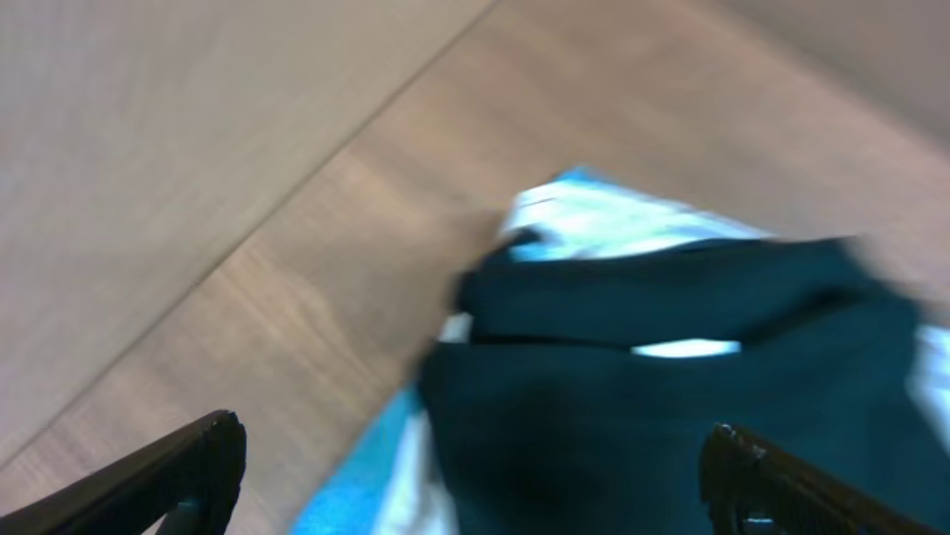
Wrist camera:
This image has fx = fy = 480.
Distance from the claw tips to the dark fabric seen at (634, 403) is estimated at 9.9 cm.
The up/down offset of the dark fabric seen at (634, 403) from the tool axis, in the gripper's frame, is 4.8 cm down.
